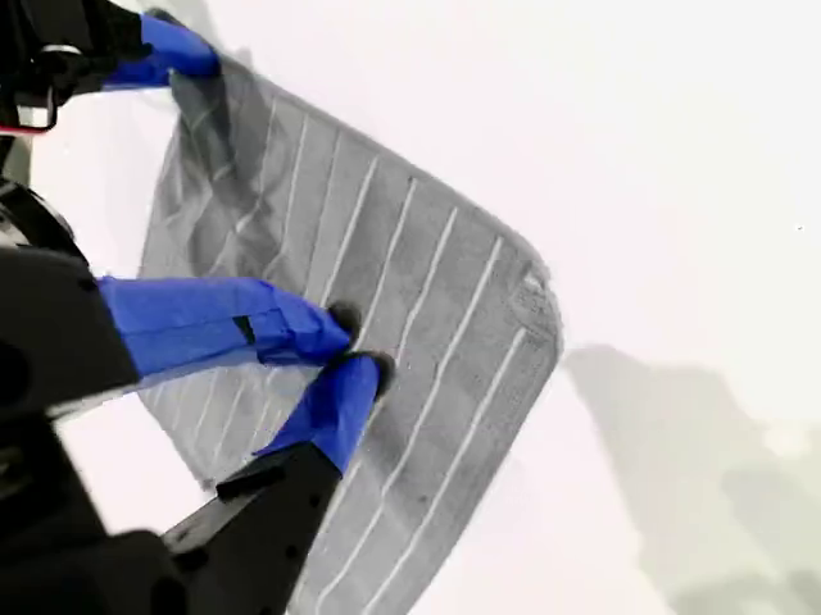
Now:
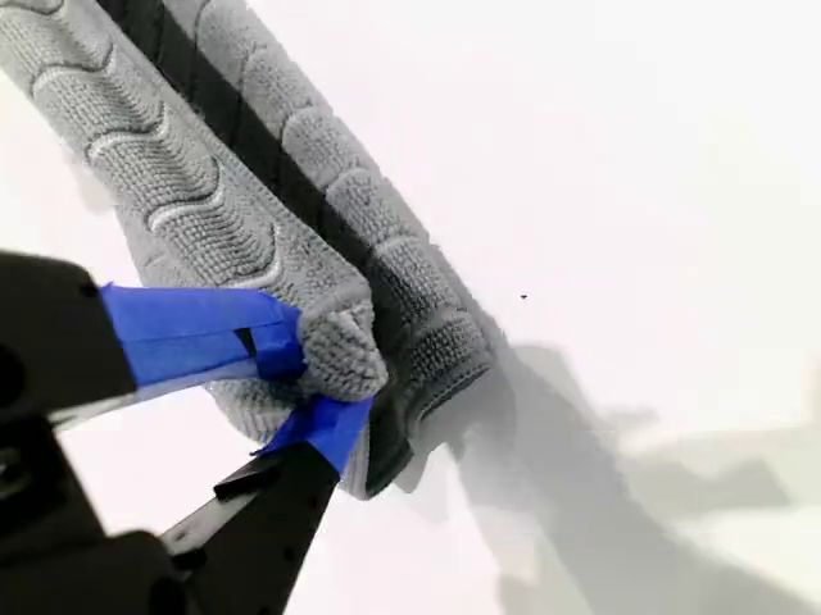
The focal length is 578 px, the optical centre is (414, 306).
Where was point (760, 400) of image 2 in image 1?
[647, 544]
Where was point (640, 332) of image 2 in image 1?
[576, 502]
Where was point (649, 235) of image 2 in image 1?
[568, 444]
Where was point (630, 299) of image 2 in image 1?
[566, 482]
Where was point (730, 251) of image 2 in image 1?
[611, 455]
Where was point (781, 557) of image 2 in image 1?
out of view
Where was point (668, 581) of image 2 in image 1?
out of view
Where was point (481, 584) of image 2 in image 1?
out of view
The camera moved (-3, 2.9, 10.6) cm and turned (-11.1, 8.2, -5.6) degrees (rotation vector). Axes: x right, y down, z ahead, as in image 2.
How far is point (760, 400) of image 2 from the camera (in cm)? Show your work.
Match in image 1: (647, 544)
Lens distortion: small
Without the rotation = (647, 544) rotated by (11.1, -8.2, 5.6) degrees = (529, 430)
Parallax in x = 529 - 760 = -231 px
Pixels from centre = 529 - 414 = 115 px
Depth = (focal length * move right - pixels from centre * move ahead) / parallax = (578 * (-3) - 115 * 10.6) / (-231) = (-1734 - 1219) / (-231) = -2953 / (-231) = 12.8 cm
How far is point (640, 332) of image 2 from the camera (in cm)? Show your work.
Match in image 1: (576, 502)
Lens distortion: small
Without the rotation = (576, 502) rotated by (11.1, -8.2, 5.6) degrees = (471, 390)
Parallax in x = 471 - 640 = -169 px
Pixels from centre = 471 - 414 = 57 px
Depth = (focal length * move right - pixels from centre * move ahead) / parallax = (578 * (-3) - 57 * 10.6) / (-169) = (-1734 - 604.2) / (-169) = -2338.2 / (-169) = 13.8 cm
